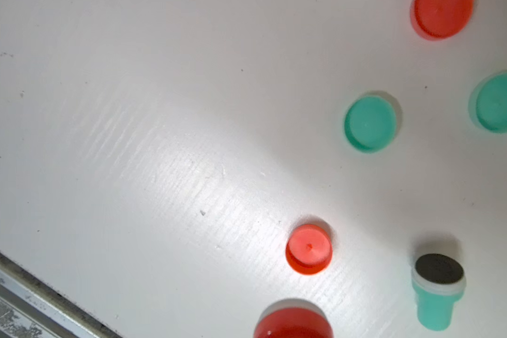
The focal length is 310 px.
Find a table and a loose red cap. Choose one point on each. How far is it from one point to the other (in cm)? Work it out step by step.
Table: at (79, 113), depth ≈ 17.1 cm
Loose red cap: at (308, 250), depth ≈ 18.0 cm
Difference across the image ≈ 14.4 cm
Depth difference = 18.0 - 17.1 = 0.9 cm
Total distance = √(difference across the image² + depth difference²) = √(14.4² + 0.9²) = 14.4 cm
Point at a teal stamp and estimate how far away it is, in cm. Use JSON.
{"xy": [437, 291], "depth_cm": 15.7}
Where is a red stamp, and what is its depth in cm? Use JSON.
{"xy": [294, 332], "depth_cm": 9.0}
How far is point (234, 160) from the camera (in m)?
0.172
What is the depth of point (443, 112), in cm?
16.0
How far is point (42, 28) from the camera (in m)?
0.163
